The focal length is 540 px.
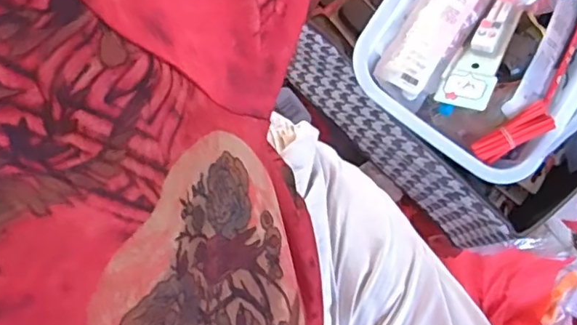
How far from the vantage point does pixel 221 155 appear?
0.21 meters

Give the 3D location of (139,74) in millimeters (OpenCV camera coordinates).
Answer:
(-42, -26, 161)

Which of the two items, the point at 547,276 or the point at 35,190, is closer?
the point at 35,190

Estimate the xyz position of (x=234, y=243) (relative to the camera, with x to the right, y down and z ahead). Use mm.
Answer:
(-21, 32, 222)

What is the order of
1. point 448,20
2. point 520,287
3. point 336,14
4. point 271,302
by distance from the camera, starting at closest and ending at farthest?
point 271,302 < point 448,20 < point 336,14 < point 520,287

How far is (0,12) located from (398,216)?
0.34m

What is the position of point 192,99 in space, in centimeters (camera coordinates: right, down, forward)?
(-3.2, -2.2, 18.8)

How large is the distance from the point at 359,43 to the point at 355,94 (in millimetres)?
75

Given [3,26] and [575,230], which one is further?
[575,230]

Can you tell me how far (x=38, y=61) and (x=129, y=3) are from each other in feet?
0.11

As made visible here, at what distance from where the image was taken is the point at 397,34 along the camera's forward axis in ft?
1.72

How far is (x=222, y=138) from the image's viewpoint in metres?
0.21

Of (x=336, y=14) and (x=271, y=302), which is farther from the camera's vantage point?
(x=336, y=14)

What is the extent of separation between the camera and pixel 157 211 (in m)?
0.17

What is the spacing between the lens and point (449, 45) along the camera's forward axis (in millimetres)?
519

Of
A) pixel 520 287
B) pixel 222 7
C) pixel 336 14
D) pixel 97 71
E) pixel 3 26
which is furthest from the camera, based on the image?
pixel 520 287

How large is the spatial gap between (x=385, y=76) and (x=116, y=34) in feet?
1.31

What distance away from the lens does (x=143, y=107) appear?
0.546ft

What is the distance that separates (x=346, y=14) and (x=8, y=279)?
1.841ft

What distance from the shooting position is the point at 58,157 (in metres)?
0.14

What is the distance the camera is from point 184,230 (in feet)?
0.62

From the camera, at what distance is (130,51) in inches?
6.10

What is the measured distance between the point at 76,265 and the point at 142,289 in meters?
0.03
